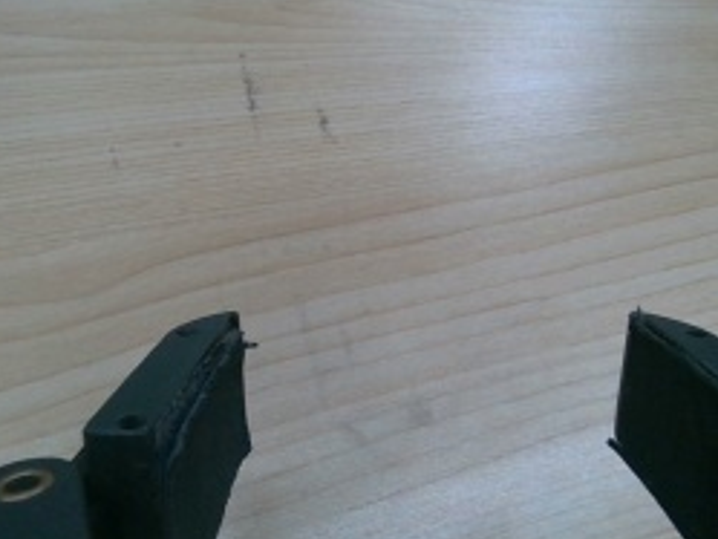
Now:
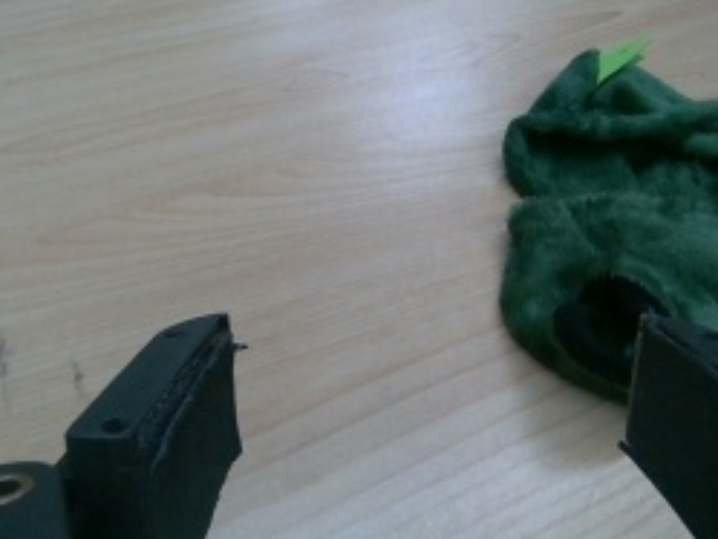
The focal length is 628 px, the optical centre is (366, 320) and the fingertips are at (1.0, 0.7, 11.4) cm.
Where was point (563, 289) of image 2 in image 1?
out of view
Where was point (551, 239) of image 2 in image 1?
out of view
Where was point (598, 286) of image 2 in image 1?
out of view
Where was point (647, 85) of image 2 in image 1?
out of view
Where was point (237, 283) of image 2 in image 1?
[475, 70]
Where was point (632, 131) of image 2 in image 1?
out of view
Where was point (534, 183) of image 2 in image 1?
out of view
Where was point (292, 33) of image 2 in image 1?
out of view
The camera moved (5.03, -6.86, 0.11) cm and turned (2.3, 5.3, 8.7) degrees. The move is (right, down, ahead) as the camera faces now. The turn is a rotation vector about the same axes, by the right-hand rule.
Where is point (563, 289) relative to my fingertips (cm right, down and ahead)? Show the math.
In image 1: out of view, so can't triangulate
Depth by eye ≈ 21.1 cm
Right of the camera = (x − centre x) × depth / focal length = (563 − 366) × 21.1 / 628 = 6.6 cm
Down from the camera = (y − centre y) × depth / focal length = (289 − 320) × 21.1 / 628 = -1.0 cm
From the fingertips = (right, down, depth) − fingertips = (6.6, -1.0, 21.1) − (1.0, 0.7, 11.4) = (5.6, -1.7, 9.7) cm
Between the fingers? no
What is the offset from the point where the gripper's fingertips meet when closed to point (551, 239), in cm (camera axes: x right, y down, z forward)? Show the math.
In image 1: out of view, so can't triangulate
Depth by eye ≈ 22.3 cm
Right of the camera = (x − centre x) × depth / focal length = (551 − 366) × 22.3 / 628 = 6.6 cm
Down from the camera = (y − centre y) × depth / focal length = (239 − 320) × 22.3 / 628 = -2.9 cm
From the fingertips = (right, down, depth) − fingertips = (6.6, -2.9, 22.3) − (1.0, 0.7, 11.4) = (5.6, -3.6, 10.9) cm
Between the fingers? no
